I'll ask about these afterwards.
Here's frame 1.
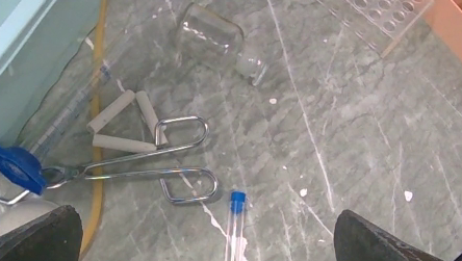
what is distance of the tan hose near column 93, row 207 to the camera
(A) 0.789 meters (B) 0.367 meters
(B) 0.367 meters
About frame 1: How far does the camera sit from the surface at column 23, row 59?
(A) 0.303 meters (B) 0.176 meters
(A) 0.303 meters
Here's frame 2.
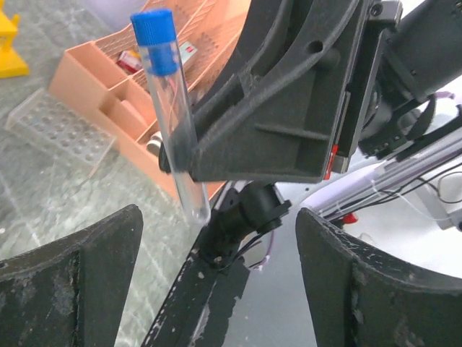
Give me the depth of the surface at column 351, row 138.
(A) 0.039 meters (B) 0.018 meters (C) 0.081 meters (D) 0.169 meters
(D) 0.169 meters
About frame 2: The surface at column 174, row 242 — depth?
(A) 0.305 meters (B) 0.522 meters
(B) 0.522 meters
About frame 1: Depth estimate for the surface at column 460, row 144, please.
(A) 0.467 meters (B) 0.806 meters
(A) 0.467 meters
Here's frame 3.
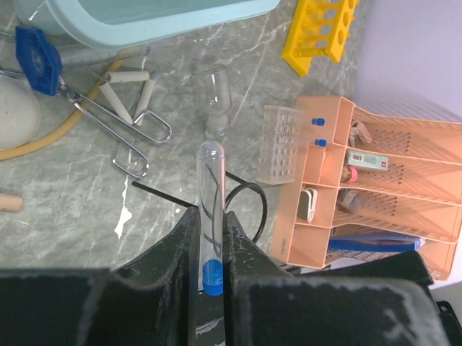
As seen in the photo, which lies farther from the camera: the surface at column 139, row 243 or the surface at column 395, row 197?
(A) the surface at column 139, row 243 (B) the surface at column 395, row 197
(B) the surface at column 395, row 197
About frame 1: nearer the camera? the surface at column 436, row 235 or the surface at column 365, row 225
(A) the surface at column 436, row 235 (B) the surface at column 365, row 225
(B) the surface at column 365, row 225
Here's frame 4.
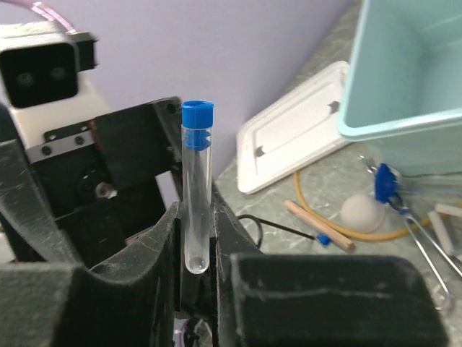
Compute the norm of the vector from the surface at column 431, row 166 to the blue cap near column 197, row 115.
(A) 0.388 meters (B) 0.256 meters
(A) 0.388 meters
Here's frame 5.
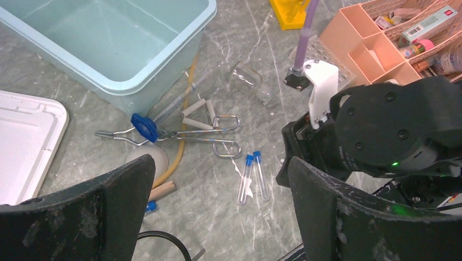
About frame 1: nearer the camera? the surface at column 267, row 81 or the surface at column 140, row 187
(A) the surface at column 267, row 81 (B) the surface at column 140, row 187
(B) the surface at column 140, row 187
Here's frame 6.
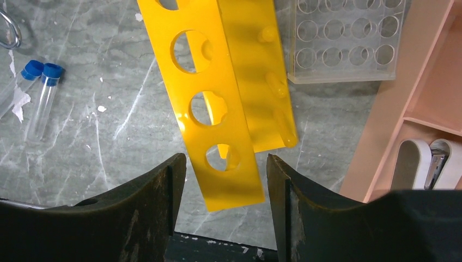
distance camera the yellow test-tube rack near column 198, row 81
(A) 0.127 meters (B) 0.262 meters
(A) 0.127 meters
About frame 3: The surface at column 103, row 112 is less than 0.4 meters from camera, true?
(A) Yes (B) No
(A) Yes
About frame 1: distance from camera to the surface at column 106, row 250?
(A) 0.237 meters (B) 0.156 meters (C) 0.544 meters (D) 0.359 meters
(D) 0.359 meters
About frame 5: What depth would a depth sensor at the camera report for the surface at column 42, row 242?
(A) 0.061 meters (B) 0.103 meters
(A) 0.061 meters
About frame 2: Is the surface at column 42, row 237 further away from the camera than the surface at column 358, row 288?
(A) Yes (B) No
(A) Yes
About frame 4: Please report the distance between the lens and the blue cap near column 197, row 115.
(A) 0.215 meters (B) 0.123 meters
(B) 0.123 meters
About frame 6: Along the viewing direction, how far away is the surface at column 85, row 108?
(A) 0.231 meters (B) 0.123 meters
(A) 0.231 meters
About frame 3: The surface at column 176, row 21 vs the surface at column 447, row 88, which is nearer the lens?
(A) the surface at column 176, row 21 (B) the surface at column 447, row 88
(A) the surface at column 176, row 21
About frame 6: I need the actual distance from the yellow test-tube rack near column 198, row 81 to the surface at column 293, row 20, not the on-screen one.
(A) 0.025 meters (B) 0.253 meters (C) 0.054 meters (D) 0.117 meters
(D) 0.117 meters
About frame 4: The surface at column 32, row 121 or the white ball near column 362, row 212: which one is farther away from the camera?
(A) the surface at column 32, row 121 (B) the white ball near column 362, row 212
(B) the white ball near column 362, row 212
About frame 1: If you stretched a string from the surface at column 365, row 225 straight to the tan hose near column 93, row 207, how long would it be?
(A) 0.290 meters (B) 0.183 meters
(A) 0.290 meters
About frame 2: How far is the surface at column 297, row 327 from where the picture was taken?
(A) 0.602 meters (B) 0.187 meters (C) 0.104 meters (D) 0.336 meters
(A) 0.602 meters
